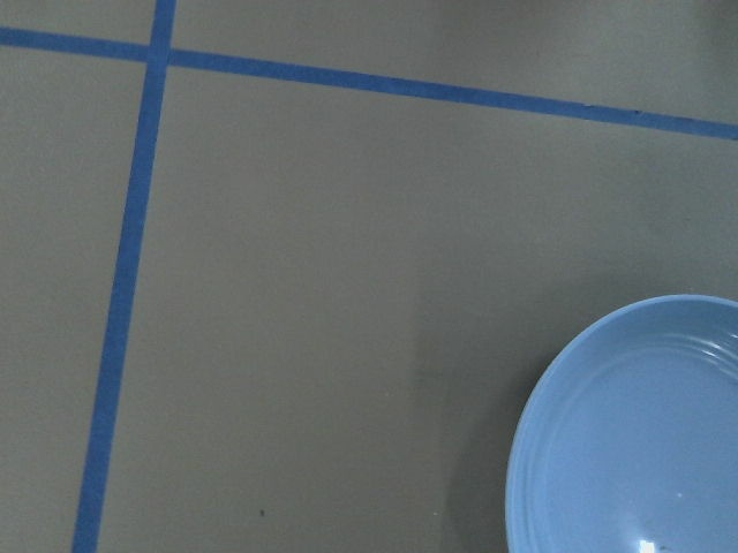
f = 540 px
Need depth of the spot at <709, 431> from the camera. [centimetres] 26.9 centimeters
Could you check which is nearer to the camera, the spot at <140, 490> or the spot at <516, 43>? the spot at <140, 490>
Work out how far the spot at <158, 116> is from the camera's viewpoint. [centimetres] 26.4 centimeters
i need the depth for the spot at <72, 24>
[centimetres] 26.5 centimeters
